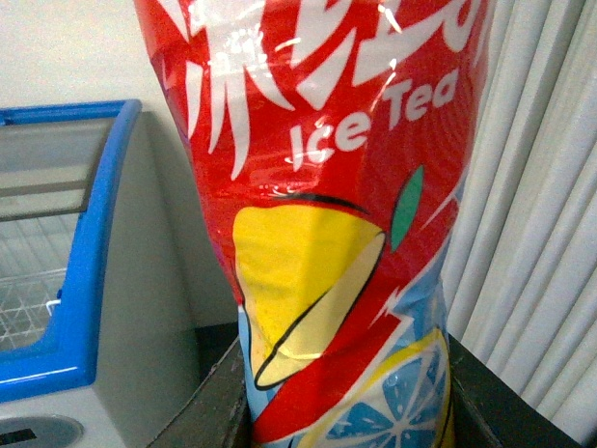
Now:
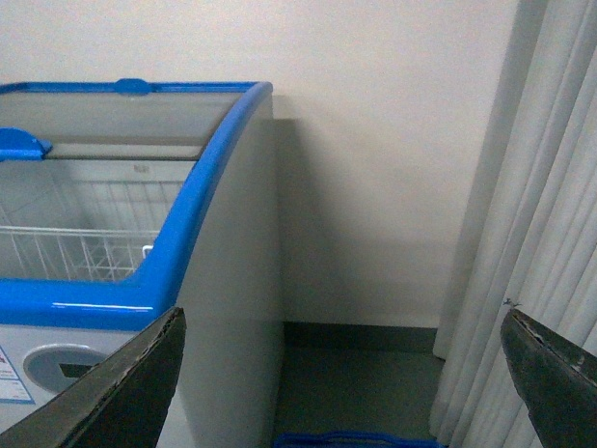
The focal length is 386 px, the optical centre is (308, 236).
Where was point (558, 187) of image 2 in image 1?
hidden
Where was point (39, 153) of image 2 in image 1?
out of view
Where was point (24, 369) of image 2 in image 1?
out of view
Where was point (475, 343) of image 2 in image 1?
hidden
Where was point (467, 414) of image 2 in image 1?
hidden
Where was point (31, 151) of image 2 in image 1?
out of view
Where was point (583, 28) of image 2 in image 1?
hidden
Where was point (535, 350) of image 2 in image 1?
on the gripper
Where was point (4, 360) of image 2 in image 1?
out of view
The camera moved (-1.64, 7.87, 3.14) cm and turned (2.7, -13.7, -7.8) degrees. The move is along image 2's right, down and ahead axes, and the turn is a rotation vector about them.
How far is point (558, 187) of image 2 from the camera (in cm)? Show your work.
Same point in image 1: hidden, so can't triangulate
Depth by eye ≈ 53.1 cm
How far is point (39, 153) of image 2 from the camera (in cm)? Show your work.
Same point in image 1: out of view, so can't triangulate
Depth by eye ≈ 47.1 cm
